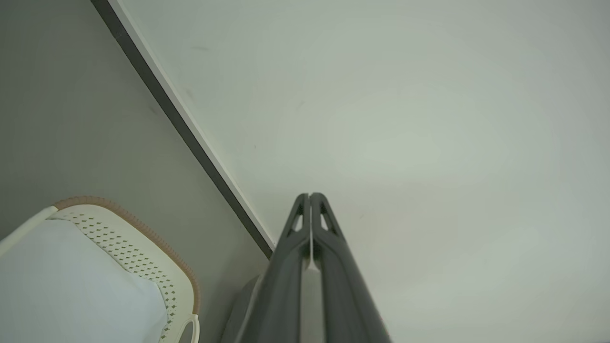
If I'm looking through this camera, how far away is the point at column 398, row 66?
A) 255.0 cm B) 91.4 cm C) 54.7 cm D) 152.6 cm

C

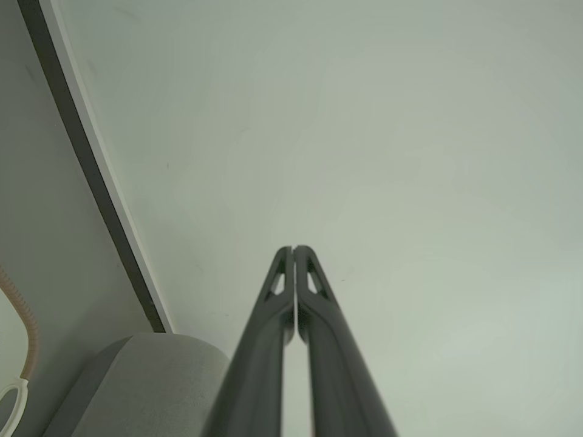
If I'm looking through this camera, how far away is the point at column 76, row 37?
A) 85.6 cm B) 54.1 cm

B

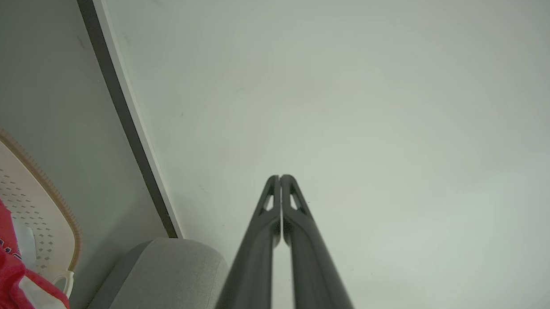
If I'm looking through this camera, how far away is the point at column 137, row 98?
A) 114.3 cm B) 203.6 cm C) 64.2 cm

C

